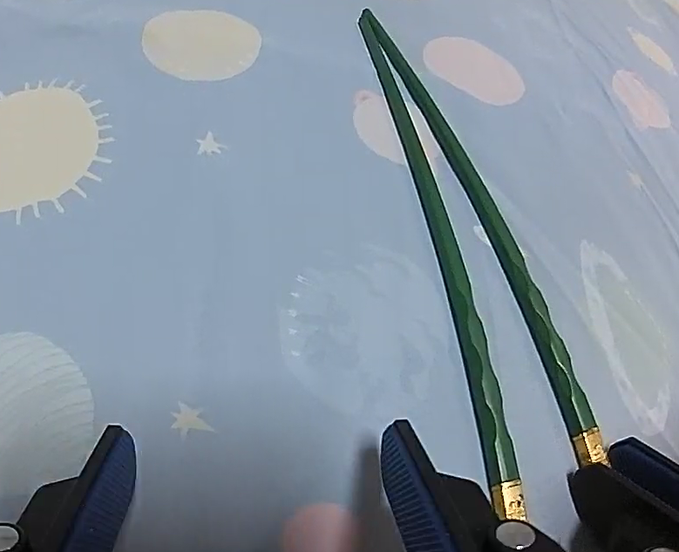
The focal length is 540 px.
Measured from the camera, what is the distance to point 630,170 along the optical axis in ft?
0.718

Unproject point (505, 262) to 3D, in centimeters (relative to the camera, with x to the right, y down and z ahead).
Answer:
(5.6, -0.5, 17.4)

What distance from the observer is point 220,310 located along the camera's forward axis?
0.145 meters

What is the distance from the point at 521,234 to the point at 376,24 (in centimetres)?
11.8

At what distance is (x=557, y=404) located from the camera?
0.501ft

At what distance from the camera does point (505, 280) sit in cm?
17.1

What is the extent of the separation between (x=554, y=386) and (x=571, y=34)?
0.725 ft

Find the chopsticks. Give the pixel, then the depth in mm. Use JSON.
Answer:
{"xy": [437, 222], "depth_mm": 175}

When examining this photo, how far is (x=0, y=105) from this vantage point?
16.6 cm

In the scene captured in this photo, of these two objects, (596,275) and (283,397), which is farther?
(596,275)

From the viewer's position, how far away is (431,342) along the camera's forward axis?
154 millimetres

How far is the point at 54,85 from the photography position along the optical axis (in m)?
0.175

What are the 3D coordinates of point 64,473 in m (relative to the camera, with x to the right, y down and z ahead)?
(-0.067, 0.050, 0.114)

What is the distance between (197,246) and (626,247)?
0.162 metres

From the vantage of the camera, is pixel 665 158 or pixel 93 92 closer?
pixel 93 92

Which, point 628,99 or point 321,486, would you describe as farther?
point 628,99

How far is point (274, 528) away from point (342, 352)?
0.051 meters

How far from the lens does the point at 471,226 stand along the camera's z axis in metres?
0.179
